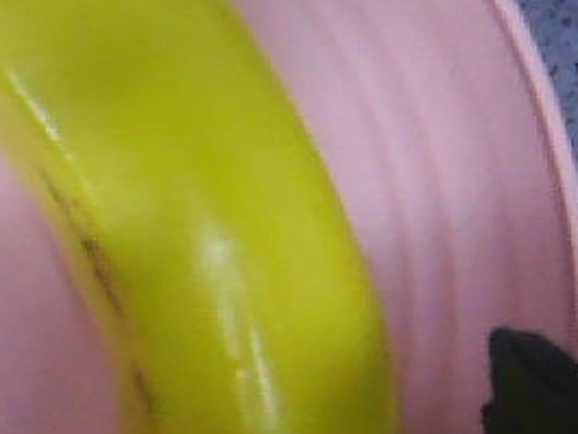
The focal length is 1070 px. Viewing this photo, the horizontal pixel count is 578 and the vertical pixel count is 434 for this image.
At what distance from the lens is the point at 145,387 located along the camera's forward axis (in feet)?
0.415

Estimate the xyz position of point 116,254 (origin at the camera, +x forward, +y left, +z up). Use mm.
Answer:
(121, 20, -4)

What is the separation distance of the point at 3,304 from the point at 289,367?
59 millimetres

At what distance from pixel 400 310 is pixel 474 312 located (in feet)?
0.038

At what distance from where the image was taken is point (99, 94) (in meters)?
0.120

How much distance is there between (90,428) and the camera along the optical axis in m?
0.161

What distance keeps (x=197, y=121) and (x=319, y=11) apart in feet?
0.214

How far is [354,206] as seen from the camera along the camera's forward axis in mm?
176

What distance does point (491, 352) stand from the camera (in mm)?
118

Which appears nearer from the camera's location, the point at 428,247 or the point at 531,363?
the point at 531,363

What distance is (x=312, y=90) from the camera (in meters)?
0.180

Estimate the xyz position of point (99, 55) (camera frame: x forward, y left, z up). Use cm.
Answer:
(12.0, 2.2, 1.8)

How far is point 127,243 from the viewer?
12.1cm

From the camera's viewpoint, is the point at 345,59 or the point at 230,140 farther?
the point at 345,59

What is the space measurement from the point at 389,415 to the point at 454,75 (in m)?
0.064

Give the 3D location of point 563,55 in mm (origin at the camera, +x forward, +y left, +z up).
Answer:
(198, -50, 30)

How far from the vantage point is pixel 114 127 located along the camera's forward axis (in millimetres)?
120

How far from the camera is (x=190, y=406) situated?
123 millimetres

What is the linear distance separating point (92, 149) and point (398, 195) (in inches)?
2.71

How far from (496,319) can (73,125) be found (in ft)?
0.256

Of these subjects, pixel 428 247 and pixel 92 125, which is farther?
pixel 428 247
